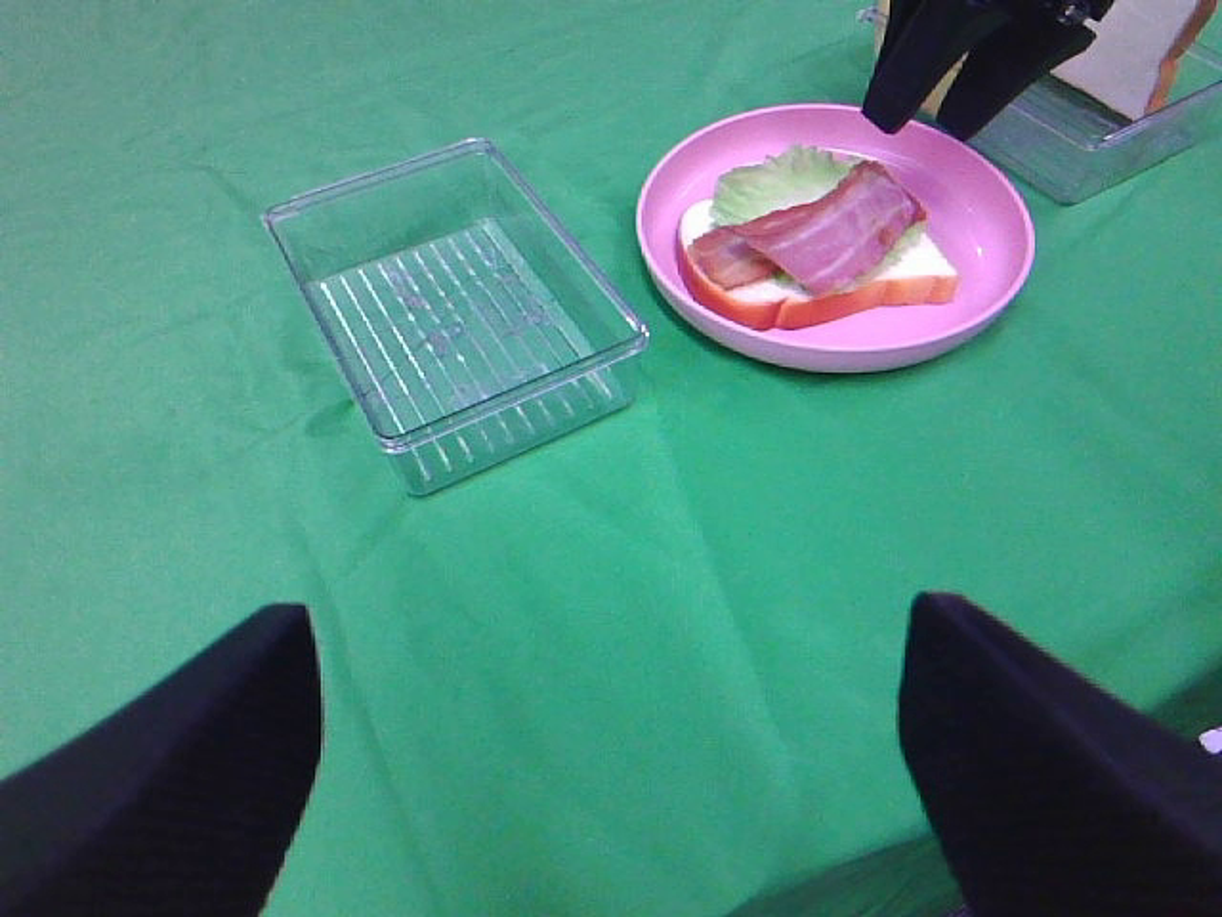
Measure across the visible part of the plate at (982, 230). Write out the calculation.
True size: about 20.7 cm
Edges: (638, 237), (1033, 237)
Size in pixels = 1033 - 638 = 395 px
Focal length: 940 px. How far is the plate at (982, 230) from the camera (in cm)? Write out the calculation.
Depth = focal length * true size / size in pixels = 940 * 20.7 / 395 = 49.3 cm
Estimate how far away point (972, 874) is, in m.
0.103
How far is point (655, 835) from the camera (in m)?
0.339
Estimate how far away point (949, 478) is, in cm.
43.5
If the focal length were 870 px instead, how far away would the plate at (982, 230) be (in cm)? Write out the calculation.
Depth = focal length * true size / size in pixels = 870 * 20.7 / 395 = 45.6 cm
